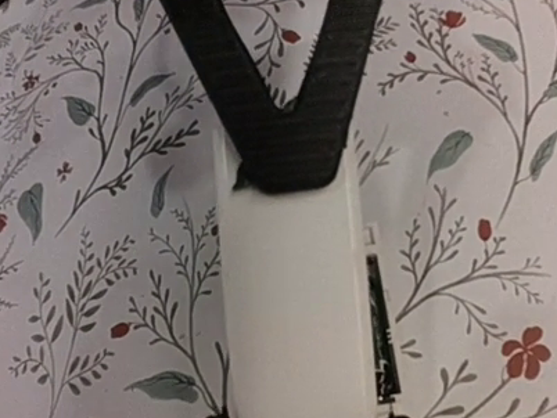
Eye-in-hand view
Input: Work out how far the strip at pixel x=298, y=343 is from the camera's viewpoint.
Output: ~87 millimeters
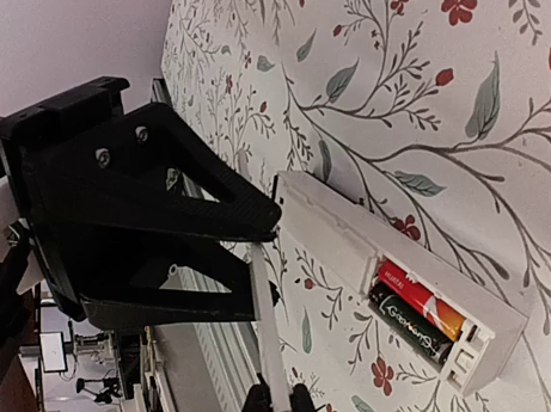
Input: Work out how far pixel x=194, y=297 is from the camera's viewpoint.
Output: ~152 millimeters
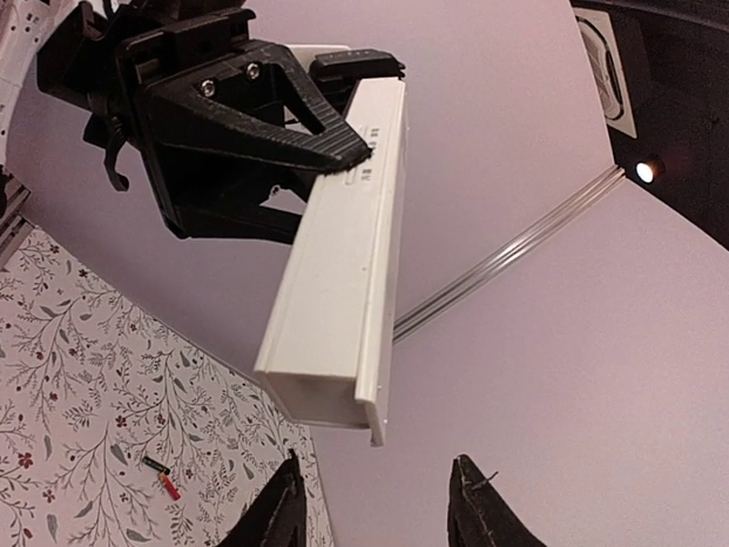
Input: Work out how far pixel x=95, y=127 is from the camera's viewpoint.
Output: ~201 millimeters
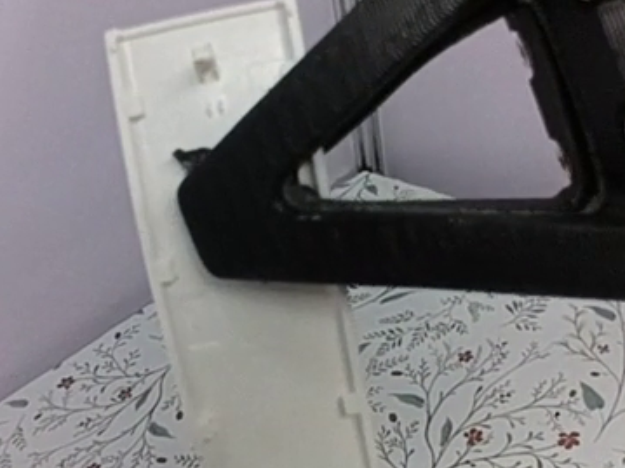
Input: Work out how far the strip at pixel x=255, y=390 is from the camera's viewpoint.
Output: ~94 millimeters
